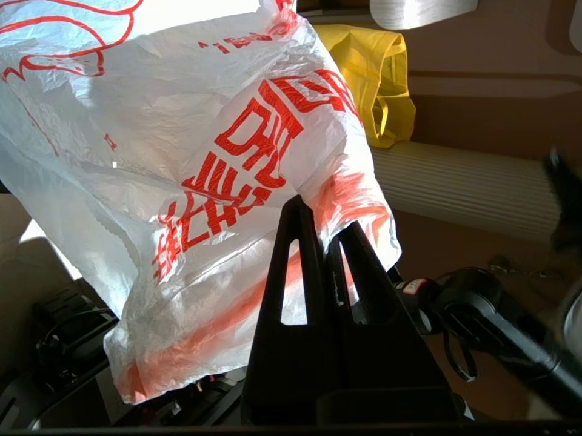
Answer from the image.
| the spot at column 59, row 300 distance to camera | 60.0 centimetres. |
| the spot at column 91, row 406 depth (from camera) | 47.7 centimetres. |
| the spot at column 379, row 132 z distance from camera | 81.9 centimetres. |
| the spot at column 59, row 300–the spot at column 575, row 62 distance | 103.9 centimetres. |
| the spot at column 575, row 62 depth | 80.1 centimetres. |
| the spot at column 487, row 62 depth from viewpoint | 88.5 centimetres. |
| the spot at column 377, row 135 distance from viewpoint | 81.7 centimetres. |
